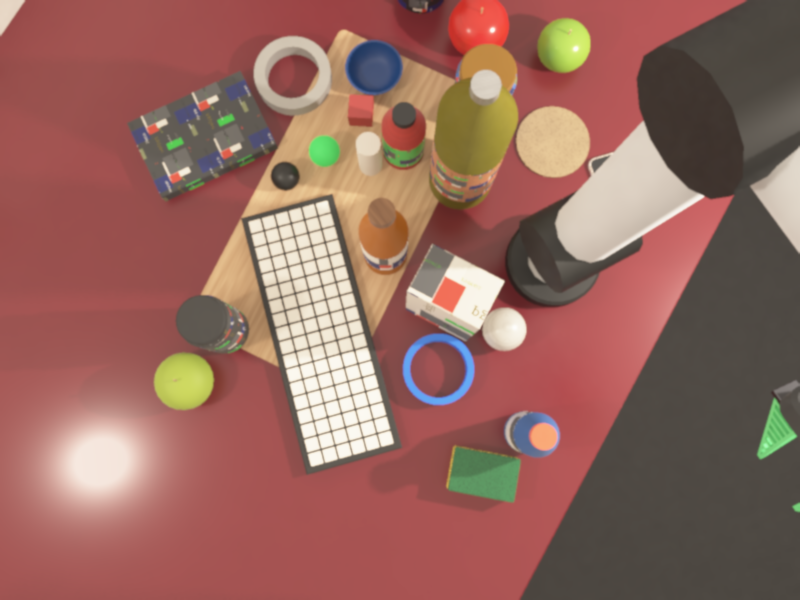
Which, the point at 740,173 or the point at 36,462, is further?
the point at 36,462

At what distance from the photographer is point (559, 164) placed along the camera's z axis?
1.031m

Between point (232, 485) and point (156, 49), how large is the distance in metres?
0.624

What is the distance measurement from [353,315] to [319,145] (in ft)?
0.768

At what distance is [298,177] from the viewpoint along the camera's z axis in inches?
39.60

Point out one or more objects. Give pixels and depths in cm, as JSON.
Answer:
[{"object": "ball", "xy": [504, 329], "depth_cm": 94.7}, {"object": "coaster", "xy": [552, 142], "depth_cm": 103.5}]

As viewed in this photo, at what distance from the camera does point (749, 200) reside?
6.243ft

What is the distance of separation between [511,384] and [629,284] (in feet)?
0.702

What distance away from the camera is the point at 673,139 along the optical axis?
0.446 meters

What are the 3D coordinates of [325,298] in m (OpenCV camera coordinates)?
(-0.101, -0.002, 0.994)

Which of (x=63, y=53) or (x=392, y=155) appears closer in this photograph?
(x=392, y=155)

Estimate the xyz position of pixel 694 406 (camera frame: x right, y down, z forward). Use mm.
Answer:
(732, 265, 1832)

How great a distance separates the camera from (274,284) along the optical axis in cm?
99.7

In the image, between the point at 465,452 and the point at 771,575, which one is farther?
the point at 771,575

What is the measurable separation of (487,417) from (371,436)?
0.517ft

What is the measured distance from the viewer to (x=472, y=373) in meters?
0.971

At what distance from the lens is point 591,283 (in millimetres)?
977

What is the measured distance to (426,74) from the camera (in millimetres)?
1053
